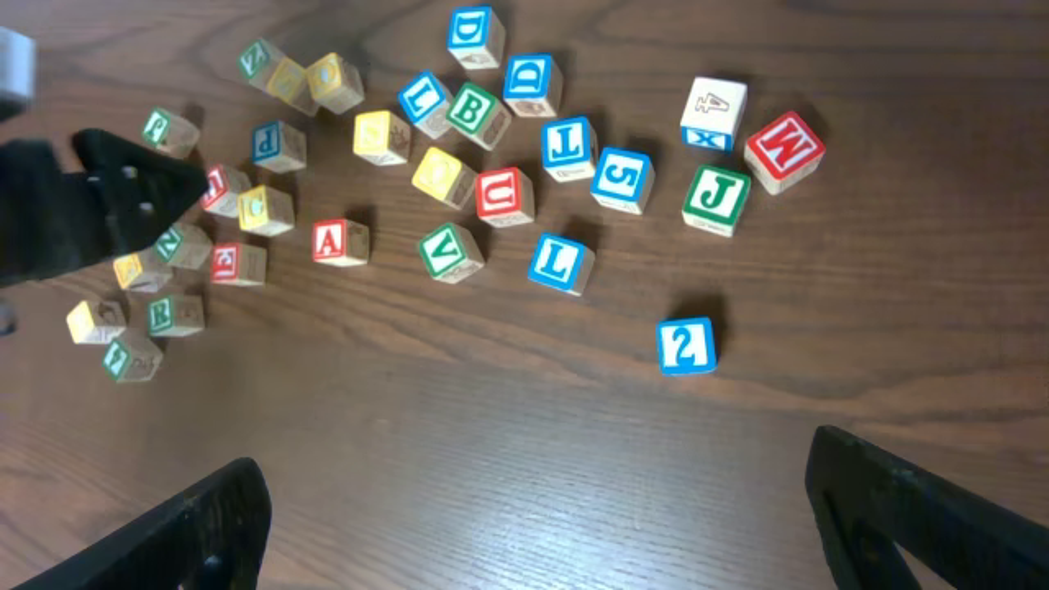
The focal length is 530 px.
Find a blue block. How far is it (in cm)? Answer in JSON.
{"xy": [682, 335], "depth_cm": 29.8}
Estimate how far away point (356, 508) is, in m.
0.395
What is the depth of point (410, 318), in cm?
39.5
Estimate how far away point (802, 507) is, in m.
0.294
